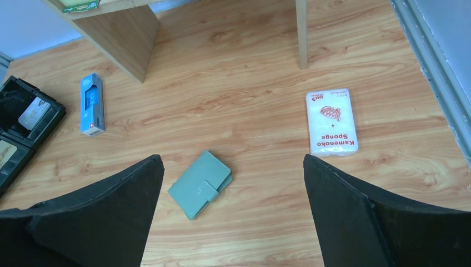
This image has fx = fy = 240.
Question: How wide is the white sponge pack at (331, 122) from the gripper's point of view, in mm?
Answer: 72 mm

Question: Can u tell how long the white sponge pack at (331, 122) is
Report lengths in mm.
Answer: 113 mm

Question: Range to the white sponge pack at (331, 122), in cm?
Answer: 38.3 cm

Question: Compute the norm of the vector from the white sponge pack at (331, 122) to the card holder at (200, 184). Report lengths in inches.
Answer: 9.6 in

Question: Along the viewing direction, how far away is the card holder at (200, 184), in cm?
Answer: 41.7 cm

